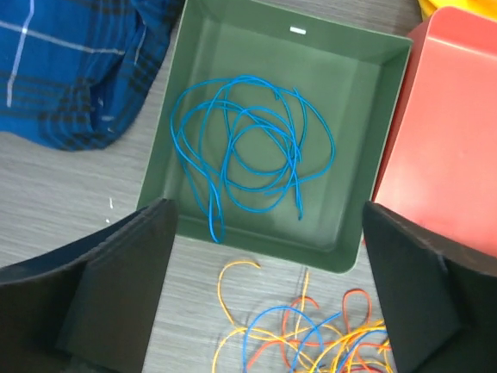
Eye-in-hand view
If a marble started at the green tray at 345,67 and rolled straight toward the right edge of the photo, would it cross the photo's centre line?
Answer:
no
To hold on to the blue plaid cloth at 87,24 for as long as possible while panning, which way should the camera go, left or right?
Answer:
left
